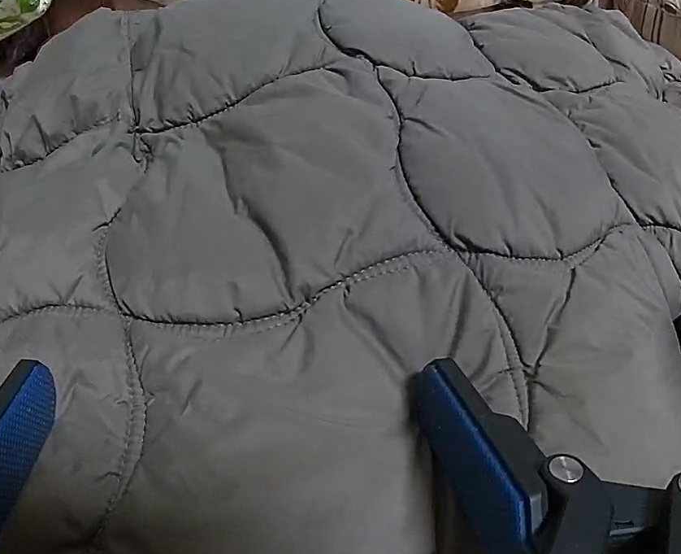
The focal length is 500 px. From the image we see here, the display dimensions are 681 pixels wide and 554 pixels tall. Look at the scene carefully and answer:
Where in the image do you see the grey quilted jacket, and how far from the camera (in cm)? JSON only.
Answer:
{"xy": [266, 205], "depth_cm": 14.0}

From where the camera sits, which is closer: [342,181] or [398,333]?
[398,333]

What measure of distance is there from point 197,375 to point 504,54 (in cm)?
22.6

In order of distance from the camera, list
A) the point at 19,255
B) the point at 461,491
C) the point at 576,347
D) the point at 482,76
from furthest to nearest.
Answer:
the point at 482,76 > the point at 19,255 > the point at 576,347 > the point at 461,491

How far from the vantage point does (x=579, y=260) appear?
133mm

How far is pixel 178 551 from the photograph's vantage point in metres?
0.086

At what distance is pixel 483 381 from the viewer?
0.361 ft

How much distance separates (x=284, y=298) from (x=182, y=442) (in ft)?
0.138

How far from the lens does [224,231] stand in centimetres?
13.6

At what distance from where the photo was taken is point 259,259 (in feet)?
0.423

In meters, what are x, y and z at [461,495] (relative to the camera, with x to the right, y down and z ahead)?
(0.025, 0.042, 0.090)

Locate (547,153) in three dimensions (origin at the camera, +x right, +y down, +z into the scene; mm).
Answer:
(75, -41, 164)

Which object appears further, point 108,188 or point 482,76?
point 482,76

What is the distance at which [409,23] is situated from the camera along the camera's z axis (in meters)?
0.220

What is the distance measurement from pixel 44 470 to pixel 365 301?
0.279 feet

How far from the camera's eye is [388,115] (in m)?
0.166

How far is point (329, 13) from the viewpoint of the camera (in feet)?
0.694
